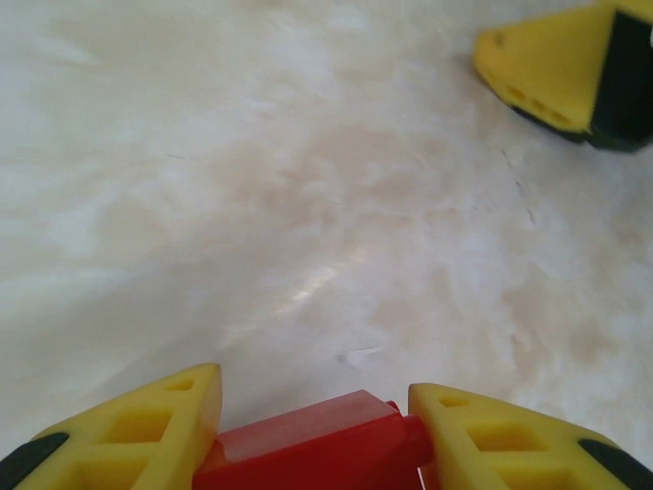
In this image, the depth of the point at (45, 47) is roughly 0.136 metres.
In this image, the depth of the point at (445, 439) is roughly 0.065 metres.
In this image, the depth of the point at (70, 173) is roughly 0.129 metres.
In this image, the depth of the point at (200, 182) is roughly 0.143 metres.
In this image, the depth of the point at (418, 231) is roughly 0.169 metres.
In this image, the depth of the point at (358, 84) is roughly 0.176 metres.
